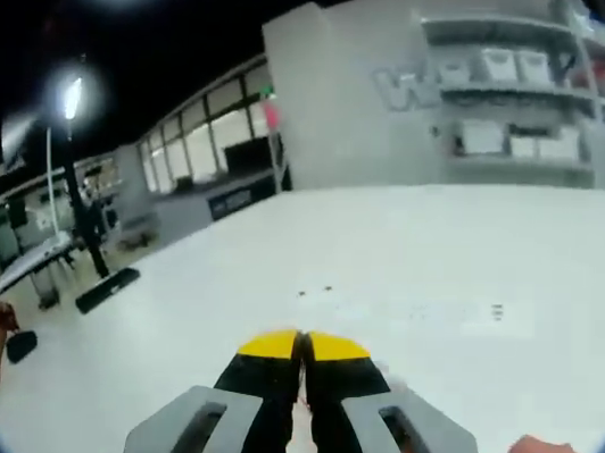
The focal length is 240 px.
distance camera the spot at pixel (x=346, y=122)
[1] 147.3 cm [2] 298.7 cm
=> 2
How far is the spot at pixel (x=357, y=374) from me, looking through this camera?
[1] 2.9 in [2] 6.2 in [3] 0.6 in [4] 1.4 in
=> 1
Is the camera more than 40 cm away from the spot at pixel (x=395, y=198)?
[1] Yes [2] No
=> 1
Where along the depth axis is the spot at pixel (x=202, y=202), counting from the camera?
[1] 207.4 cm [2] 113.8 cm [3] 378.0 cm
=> 1
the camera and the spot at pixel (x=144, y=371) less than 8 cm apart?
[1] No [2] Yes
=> 1
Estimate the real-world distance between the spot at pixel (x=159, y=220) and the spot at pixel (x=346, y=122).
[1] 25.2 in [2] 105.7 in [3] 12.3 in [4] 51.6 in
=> 2
